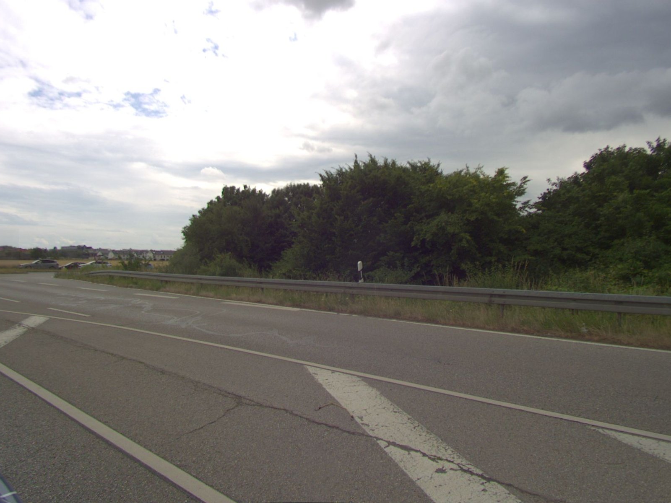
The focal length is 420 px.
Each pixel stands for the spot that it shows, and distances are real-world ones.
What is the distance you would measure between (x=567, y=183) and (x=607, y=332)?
14.1 metres

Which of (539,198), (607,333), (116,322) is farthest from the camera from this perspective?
(539,198)

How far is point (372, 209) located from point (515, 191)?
6346mm

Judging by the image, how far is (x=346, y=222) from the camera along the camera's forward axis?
19.9 meters

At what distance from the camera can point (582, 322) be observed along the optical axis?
8044 mm

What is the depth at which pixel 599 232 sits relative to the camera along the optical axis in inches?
684

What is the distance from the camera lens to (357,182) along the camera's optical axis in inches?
805

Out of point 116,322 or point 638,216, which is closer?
point 116,322

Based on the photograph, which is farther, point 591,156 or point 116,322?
point 591,156

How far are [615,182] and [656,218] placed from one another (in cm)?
197

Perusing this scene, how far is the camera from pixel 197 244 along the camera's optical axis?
28036mm

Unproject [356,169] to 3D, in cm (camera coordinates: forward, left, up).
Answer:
(2365, -113, 451)

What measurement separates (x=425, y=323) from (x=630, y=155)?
650 inches

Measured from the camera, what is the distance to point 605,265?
52.7ft

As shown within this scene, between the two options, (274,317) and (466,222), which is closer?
(274,317)

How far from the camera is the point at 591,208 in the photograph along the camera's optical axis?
56.2 feet

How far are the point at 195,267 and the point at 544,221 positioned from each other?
1729cm

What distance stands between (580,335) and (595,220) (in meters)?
12.0

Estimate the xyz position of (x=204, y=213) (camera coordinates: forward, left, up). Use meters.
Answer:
(32.62, 10.48, 2.97)

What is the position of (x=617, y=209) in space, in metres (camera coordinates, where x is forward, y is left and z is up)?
(16.07, -10.27, 1.49)

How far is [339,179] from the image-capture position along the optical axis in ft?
71.0

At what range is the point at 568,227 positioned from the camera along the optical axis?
17.5 meters

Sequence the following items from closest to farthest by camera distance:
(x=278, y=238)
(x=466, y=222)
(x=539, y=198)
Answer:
1. (x=466, y=222)
2. (x=539, y=198)
3. (x=278, y=238)
